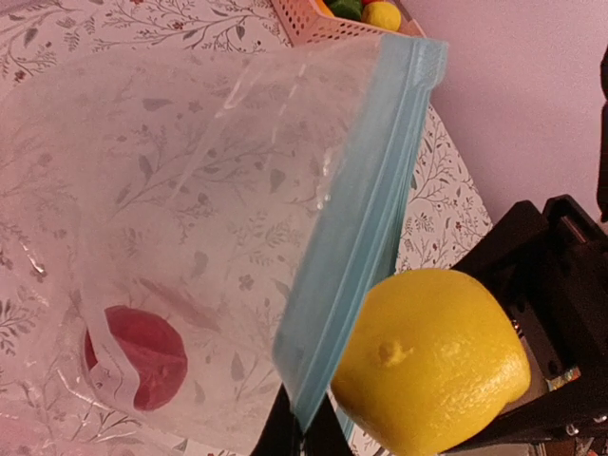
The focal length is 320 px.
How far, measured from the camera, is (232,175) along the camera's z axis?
13.20 inches

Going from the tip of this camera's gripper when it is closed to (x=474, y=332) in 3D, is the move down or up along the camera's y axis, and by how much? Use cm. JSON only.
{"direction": "up", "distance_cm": 2.2}

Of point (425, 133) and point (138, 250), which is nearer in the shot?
point (138, 250)

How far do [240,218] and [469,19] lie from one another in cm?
61.4

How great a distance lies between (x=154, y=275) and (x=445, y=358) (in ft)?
0.844

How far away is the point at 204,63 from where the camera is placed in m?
0.353

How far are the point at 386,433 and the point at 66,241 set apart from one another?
0.280m

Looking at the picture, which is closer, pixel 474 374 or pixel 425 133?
pixel 474 374

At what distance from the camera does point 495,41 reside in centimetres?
50.2

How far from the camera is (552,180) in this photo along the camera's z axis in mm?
546

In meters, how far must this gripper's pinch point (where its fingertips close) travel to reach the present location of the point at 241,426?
0.231

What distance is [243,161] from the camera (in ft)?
1.137

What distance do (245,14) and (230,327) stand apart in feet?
1.404

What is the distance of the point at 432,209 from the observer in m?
0.510

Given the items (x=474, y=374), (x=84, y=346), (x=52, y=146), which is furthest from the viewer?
(x=52, y=146)

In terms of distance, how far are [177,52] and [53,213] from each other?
235 mm

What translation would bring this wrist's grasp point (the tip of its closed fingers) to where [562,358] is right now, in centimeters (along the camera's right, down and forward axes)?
(12.5, 1.3, 1.7)

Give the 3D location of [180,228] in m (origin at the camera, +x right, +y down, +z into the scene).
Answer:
(-0.113, 0.004, 0.292)

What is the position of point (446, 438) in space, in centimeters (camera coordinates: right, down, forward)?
(4.1, 6.1, 7.2)

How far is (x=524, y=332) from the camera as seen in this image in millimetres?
141

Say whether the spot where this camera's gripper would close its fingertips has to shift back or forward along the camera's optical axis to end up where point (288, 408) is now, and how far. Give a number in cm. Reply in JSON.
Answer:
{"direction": "back", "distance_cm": 2.1}

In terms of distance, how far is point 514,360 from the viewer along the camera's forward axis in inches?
2.89

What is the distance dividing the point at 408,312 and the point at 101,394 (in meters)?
0.266

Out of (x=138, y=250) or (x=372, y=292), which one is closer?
(x=372, y=292)

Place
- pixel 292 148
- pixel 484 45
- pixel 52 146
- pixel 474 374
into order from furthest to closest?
1. pixel 484 45
2. pixel 292 148
3. pixel 52 146
4. pixel 474 374

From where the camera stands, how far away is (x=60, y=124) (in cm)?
24.7

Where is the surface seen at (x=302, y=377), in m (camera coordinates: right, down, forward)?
(0.000, 0.039, 0.076)
